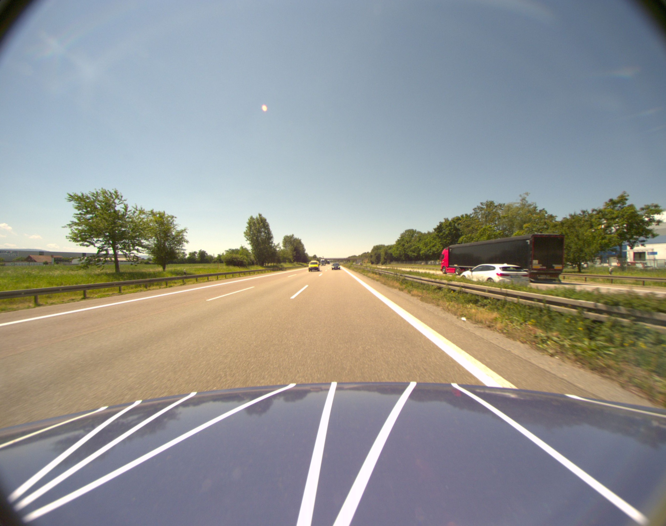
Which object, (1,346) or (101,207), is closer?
(1,346)

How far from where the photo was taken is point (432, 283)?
10464 mm

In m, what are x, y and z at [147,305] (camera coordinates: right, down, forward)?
(-8.19, 1.76, 10.24)

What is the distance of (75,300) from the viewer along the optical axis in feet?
40.6

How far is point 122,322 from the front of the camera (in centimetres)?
720

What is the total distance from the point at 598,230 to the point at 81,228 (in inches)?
2350

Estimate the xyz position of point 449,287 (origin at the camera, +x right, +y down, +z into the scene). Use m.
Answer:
(4.41, 0.84, 9.00)

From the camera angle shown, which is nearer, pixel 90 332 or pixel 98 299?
pixel 90 332

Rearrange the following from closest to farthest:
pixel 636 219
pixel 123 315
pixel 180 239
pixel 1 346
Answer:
pixel 1 346
pixel 123 315
pixel 180 239
pixel 636 219

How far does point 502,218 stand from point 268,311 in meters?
65.4

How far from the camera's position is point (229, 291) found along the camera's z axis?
48.0ft

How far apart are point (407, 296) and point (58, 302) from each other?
17.0m

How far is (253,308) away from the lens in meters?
8.94

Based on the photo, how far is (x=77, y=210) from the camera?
18710 mm

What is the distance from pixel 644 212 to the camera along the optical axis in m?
29.9

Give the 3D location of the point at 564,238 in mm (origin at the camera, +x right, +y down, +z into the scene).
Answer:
(16386, -1896, 16644)

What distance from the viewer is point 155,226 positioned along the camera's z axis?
73.5ft

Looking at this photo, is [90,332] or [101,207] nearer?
[90,332]

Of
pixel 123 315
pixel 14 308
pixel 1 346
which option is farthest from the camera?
pixel 14 308

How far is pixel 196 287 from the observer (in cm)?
1804

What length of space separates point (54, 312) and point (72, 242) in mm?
12805

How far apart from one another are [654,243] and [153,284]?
395 ft

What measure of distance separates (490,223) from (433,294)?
6173cm
